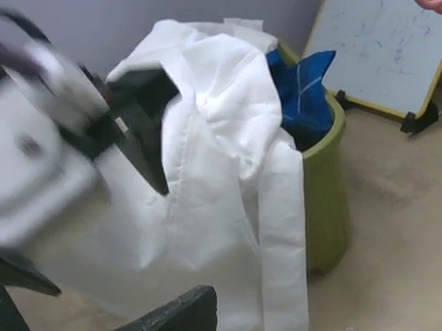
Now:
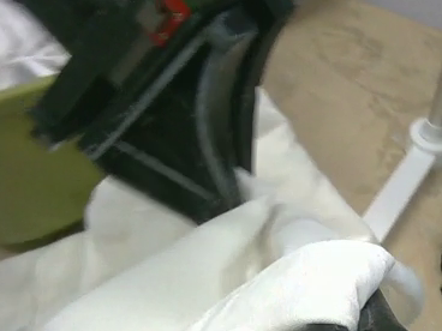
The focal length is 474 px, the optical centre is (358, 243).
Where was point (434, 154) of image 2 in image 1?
out of view
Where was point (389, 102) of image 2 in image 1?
out of view
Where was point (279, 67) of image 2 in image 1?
[418, 168]
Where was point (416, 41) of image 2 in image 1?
out of view
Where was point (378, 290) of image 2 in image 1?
moved
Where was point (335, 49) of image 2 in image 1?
out of view
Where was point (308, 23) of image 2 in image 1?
out of view
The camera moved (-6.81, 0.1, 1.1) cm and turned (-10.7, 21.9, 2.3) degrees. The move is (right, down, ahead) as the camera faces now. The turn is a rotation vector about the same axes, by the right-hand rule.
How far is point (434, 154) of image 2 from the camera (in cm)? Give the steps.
Match in image 1: out of view, so can't triangulate
Depth by eye: about 50.6 cm
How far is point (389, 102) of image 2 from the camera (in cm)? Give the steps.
Match in image 1: out of view, so can't triangulate
Depth by eye: about 58.2 cm
